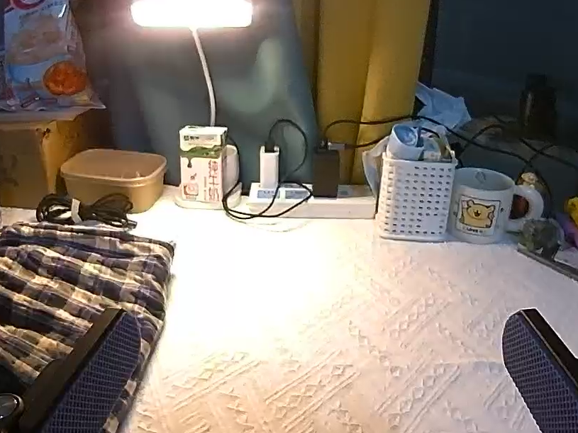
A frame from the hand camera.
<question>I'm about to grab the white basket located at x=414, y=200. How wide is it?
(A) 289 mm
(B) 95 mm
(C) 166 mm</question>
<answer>B</answer>
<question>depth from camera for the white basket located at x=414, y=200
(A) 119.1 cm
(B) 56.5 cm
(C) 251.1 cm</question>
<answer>B</answer>
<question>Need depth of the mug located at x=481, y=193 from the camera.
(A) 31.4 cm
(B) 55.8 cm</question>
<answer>B</answer>
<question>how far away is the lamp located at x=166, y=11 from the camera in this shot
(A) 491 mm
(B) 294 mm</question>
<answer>A</answer>
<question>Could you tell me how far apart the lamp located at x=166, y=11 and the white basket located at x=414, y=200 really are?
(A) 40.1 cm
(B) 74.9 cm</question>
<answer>A</answer>
